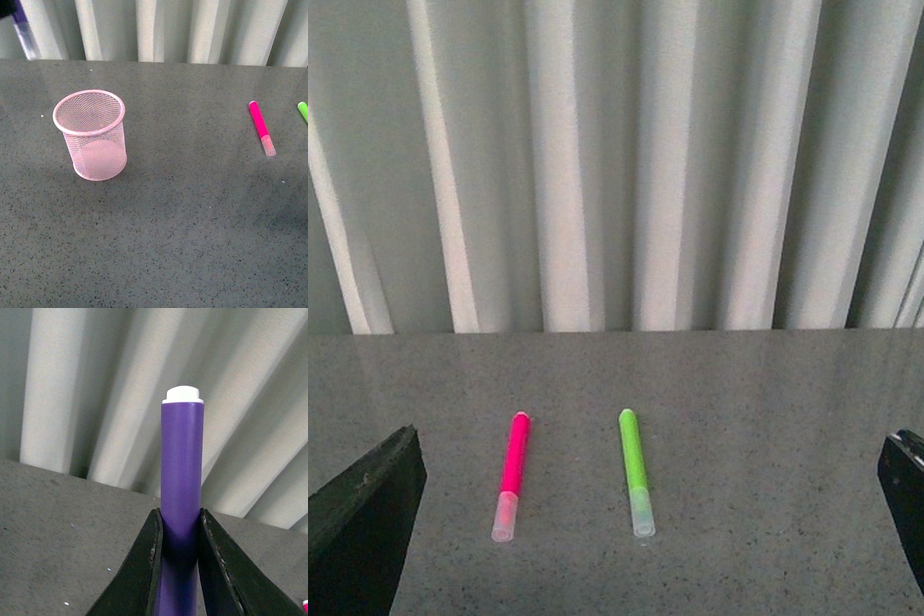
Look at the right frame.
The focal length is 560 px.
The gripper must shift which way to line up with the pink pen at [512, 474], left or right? left
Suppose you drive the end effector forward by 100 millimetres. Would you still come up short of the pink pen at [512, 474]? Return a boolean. True
